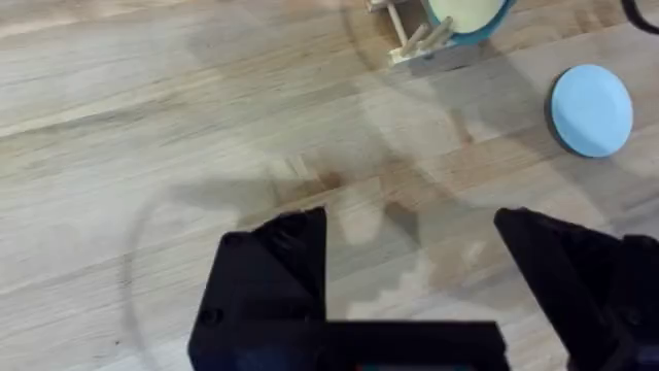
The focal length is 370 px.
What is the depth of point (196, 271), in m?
0.366
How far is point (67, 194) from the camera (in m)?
0.351
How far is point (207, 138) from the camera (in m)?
0.378
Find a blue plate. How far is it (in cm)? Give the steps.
Position in the image: (591, 108)
Opposite edges: (591, 65), (591, 157)
Apparent span = 157 - 65 = 92 px
Physical span ≈ 11.4 cm
Distance from the camera = focal length × physical span / apparent span = 370 × 11.4 / 92 = 45.8 cm
